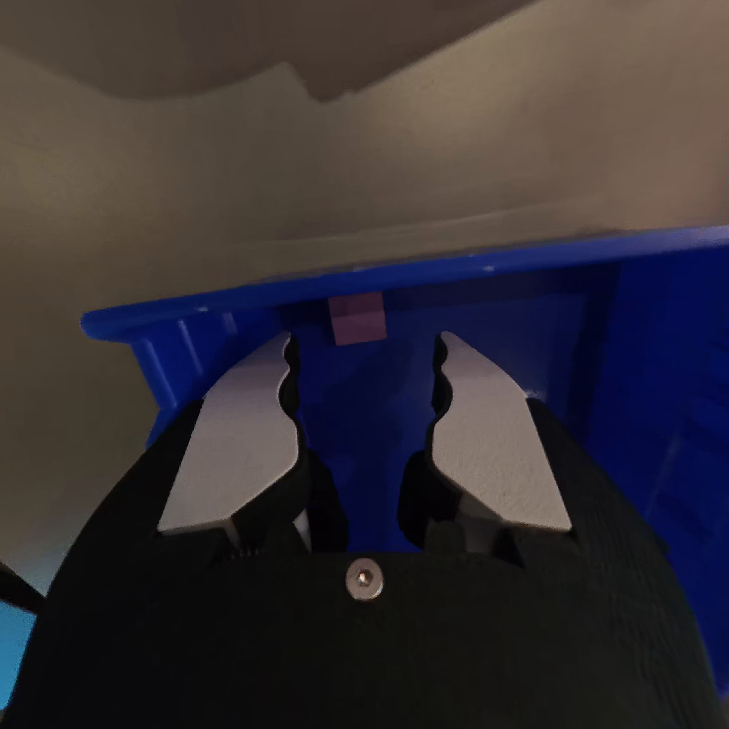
Query: The point at (321, 10) and the point at (630, 216): which one is nearer to the camera?
Result: The point at (321, 10).
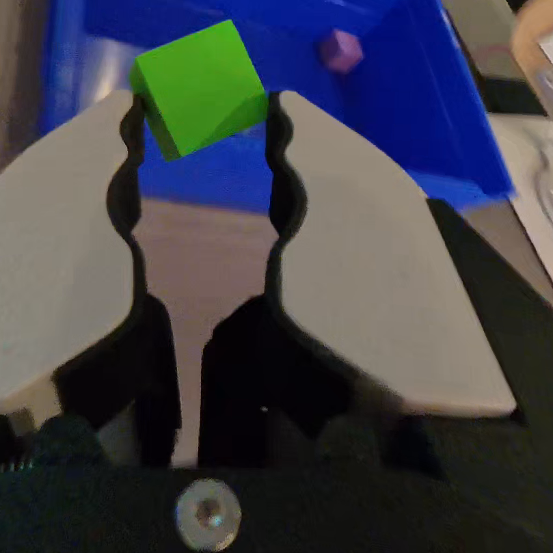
Query: The point at (235, 230) and the point at (291, 387): which one is nearer to the camera?
Result: The point at (291, 387).
